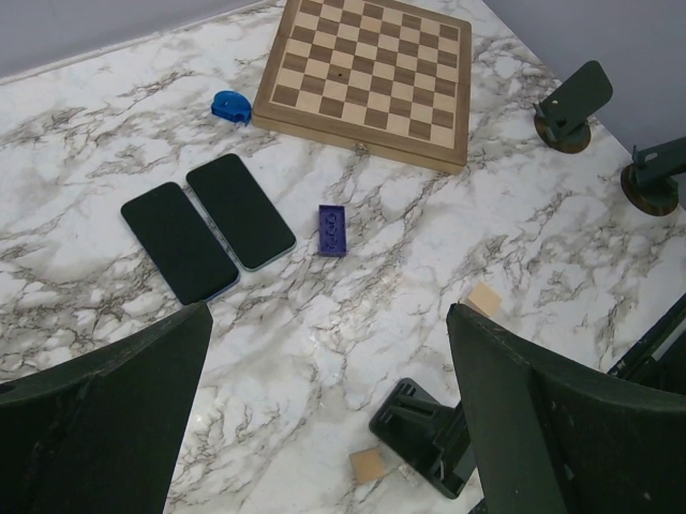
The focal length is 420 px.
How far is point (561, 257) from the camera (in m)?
0.563
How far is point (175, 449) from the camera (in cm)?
12.1
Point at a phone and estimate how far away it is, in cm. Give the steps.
Location: (163, 218)
Endpoints: (153, 260), (206, 225)
Size in pixels = √((206 − 153)² + (260 − 225)²) = 64 px
Physical size ≈ 6.8 cm
Depth = focal length × physical size / size in pixels = 420 × 6.8 / 64 = 44.6 cm
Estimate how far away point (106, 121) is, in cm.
51.3
